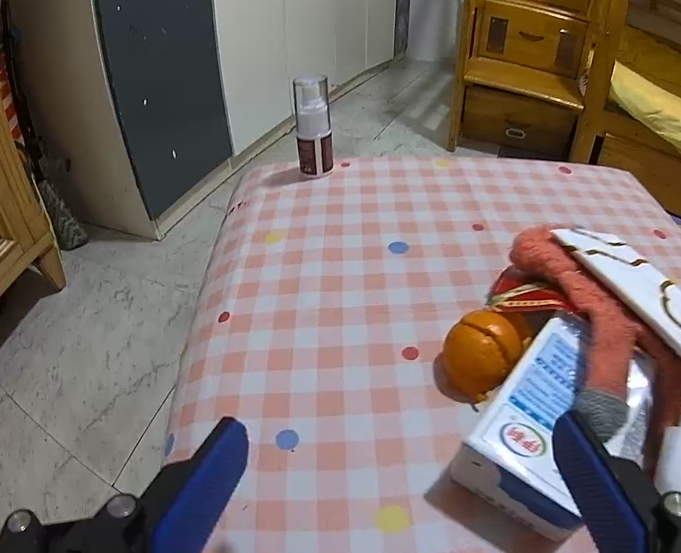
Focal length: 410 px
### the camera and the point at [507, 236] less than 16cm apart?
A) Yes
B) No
B

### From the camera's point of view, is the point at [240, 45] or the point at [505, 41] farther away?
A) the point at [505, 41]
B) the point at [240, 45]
A

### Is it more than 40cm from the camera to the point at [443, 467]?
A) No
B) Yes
A

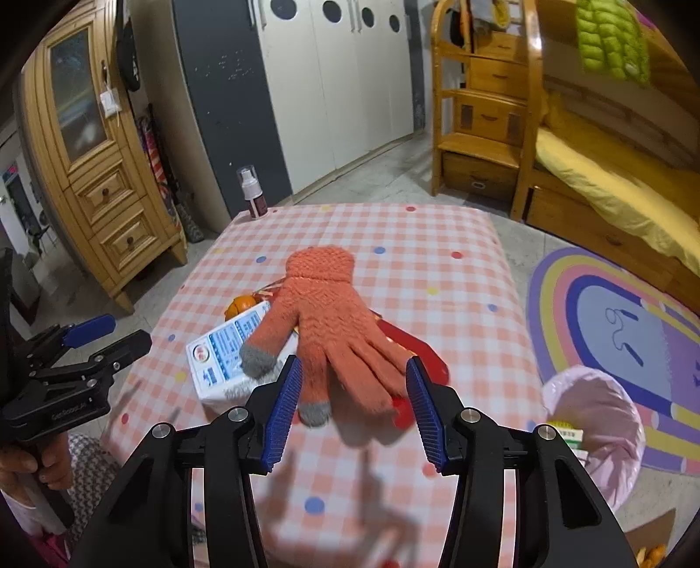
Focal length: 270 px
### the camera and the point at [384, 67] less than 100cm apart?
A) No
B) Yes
A

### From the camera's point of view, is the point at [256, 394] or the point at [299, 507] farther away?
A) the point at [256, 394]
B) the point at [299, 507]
B

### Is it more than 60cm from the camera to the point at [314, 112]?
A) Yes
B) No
A

